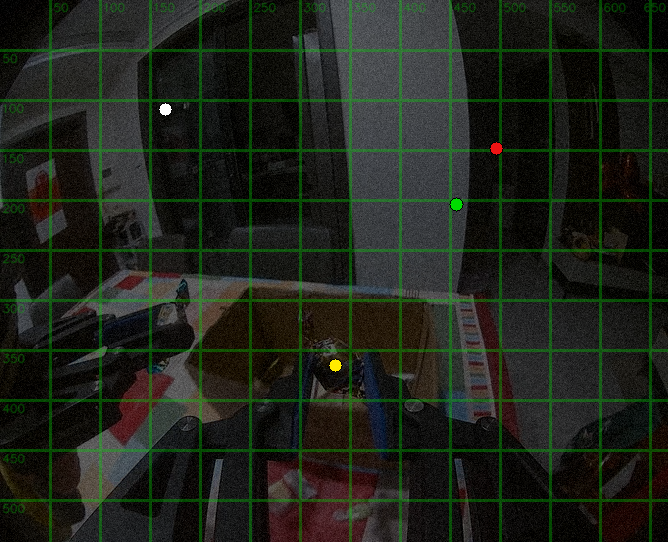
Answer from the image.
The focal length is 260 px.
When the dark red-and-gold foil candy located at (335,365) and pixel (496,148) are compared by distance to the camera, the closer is the dark red-and-gold foil candy located at (335,365).
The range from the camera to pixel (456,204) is 43.9 in.
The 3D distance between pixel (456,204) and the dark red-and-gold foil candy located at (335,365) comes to 48.7 in.
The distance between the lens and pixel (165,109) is 48.9 in.
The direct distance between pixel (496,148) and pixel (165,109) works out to 145.5 in.
